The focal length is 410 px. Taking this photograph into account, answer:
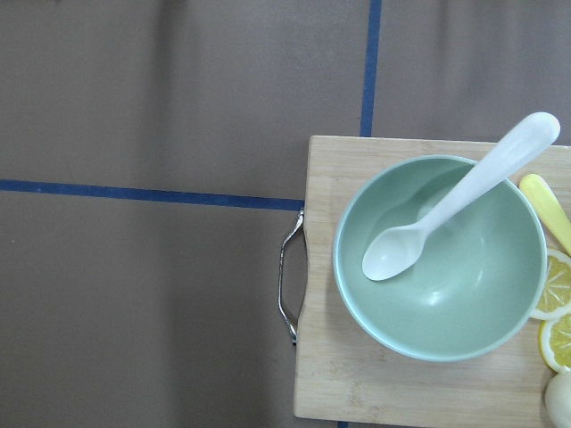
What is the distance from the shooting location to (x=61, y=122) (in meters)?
0.37

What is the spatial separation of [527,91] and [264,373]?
33.4 centimetres

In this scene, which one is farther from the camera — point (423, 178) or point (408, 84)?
point (408, 84)

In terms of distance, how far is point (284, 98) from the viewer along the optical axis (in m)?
0.36

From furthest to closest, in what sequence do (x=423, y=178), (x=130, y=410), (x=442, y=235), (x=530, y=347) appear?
(x=130, y=410)
(x=530, y=347)
(x=442, y=235)
(x=423, y=178)

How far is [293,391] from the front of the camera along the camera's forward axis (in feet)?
1.18

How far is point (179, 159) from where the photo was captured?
367mm

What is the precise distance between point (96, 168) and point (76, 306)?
12.5cm

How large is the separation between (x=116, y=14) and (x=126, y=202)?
17.0cm

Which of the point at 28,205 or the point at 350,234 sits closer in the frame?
the point at 350,234

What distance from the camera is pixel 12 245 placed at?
373 mm

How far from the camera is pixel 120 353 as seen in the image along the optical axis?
0.37 metres

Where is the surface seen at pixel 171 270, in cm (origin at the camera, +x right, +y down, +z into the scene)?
(-10.2, 5.2, 36.7)

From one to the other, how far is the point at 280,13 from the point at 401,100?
0.13 m

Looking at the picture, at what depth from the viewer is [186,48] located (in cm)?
36.7

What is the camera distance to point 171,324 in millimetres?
367

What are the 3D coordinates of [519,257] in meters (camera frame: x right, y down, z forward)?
(0.159, 0.030, 0.281)

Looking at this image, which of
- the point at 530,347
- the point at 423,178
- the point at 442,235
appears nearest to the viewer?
the point at 423,178

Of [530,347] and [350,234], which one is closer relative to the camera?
[350,234]

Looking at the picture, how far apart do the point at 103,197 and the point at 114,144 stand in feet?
0.16

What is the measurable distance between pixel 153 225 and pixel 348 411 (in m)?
0.23

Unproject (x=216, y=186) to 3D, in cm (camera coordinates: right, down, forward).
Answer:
(-6.2, -2.3, 36.5)

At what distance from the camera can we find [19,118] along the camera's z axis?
1.225ft
